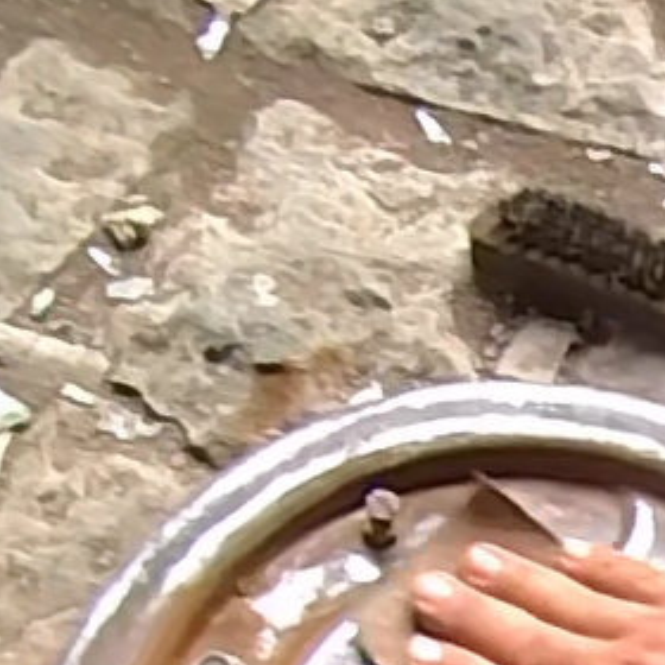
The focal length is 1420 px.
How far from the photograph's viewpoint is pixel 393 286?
2.152 feet

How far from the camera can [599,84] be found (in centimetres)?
71.5

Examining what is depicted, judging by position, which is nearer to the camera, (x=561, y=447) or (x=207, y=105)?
(x=561, y=447)

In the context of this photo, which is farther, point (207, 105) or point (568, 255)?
point (207, 105)

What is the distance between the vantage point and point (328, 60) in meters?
0.744

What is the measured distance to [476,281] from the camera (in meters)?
0.659

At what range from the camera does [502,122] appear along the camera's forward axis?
717mm

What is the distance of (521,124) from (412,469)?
27.1cm

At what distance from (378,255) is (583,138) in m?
0.129

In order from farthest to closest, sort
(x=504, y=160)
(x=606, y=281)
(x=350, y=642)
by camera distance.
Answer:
(x=504, y=160) → (x=606, y=281) → (x=350, y=642)

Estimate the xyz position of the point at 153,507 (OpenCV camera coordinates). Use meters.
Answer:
(-0.074, 0.073, 0.603)

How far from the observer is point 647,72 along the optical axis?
28.26 inches

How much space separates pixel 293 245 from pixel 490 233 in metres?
0.094

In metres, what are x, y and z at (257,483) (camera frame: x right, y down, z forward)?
(-0.025, 0.052, 0.497)

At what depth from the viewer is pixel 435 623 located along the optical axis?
462 millimetres

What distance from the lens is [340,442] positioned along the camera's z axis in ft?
1.637

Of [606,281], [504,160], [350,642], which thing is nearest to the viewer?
[350,642]

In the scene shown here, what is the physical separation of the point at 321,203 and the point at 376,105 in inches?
2.76

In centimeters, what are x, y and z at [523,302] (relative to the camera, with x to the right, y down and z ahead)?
(8.8, -1.4, 64.9)

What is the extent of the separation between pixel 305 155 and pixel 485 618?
0.315 m

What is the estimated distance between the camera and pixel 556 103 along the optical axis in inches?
28.14

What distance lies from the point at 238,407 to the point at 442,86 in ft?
0.699

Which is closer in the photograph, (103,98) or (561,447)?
(561,447)
